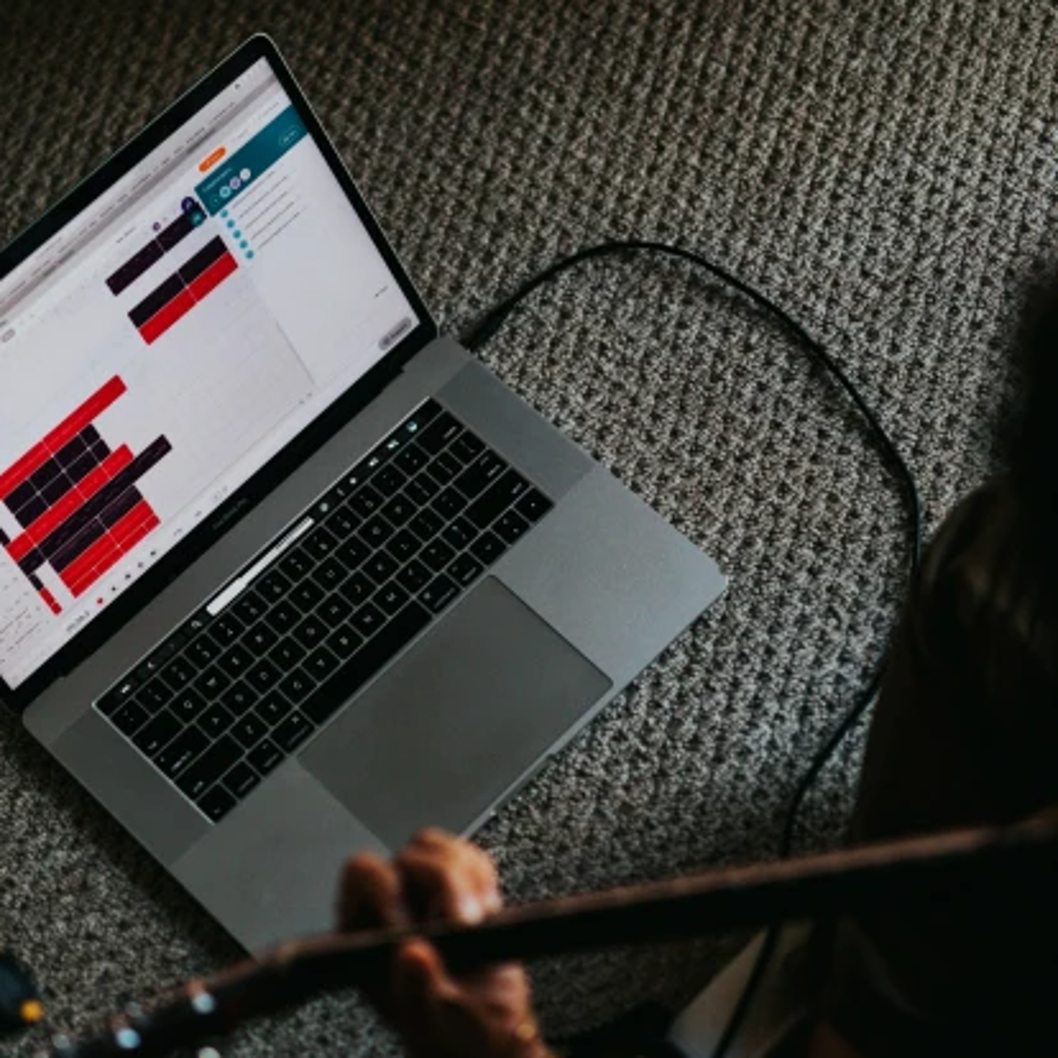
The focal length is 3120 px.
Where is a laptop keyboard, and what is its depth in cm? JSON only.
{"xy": [323, 606], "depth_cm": 181.9}
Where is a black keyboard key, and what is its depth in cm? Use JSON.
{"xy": [366, 663], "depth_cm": 180.9}
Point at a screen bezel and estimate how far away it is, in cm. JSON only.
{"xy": [34, 244], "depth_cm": 169.2}
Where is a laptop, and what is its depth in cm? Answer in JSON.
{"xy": [249, 512], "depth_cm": 183.7}
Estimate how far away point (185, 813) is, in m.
1.783
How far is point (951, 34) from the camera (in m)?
1.997
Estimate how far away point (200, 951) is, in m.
1.789
